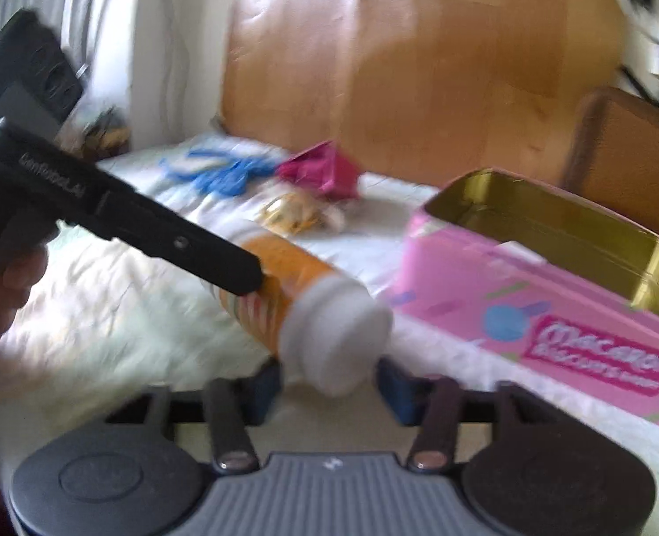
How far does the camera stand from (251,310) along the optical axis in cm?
13.9

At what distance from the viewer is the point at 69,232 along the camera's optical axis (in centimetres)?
29.0

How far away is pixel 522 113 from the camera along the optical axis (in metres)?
0.371

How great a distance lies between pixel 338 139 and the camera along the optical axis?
1.816 feet

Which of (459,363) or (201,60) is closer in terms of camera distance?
(459,363)

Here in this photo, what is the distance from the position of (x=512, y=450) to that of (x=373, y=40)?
552mm

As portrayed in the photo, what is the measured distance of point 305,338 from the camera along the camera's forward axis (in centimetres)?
12.7

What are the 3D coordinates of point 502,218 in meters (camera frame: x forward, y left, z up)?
(0.415, -0.243, 0.073)

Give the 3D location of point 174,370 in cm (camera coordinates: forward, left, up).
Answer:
(16.1, 8.6, -5.5)

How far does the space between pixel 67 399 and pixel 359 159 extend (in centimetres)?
53.4

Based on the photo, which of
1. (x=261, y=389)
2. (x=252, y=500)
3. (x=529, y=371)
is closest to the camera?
(x=252, y=500)

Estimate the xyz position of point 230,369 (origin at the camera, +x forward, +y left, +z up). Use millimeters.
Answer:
(167, 54, -54)

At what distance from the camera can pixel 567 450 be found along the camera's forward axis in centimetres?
4.7

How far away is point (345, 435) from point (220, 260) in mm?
96

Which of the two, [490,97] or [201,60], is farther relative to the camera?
[201,60]

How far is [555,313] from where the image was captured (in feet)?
0.509

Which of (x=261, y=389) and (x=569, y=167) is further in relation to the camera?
(x=569, y=167)

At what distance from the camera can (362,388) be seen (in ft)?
0.533

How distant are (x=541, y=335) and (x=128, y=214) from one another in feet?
0.705

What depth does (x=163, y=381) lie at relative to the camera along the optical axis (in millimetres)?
153

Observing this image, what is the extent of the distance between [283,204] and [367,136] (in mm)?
290

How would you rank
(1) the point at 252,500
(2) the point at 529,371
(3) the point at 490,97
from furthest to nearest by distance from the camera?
(3) the point at 490,97
(2) the point at 529,371
(1) the point at 252,500

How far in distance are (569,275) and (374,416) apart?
0.130 meters
